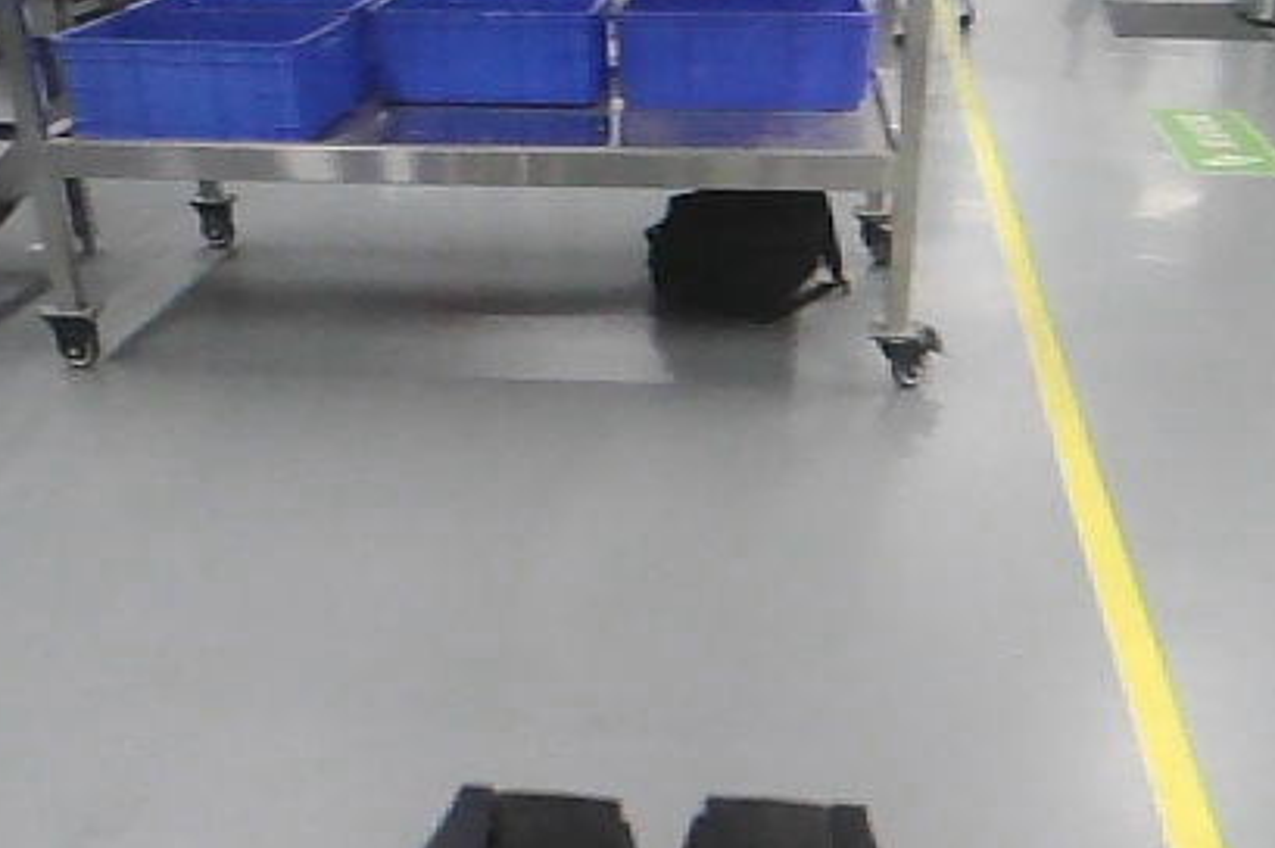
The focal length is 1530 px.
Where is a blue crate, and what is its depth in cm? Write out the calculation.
Location: (207, 57)
Opposite edges: (63, 62), (366, 62)
Apparent size = 366 − 63 = 303 px
Physical size ≈ 53.2 cm
Depth = focal length × physical size / apparent size = 1530 × 53.2 / 303 = 268.6 cm
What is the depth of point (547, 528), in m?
2.224
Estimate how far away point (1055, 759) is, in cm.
169.8
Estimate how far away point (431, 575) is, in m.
2.105
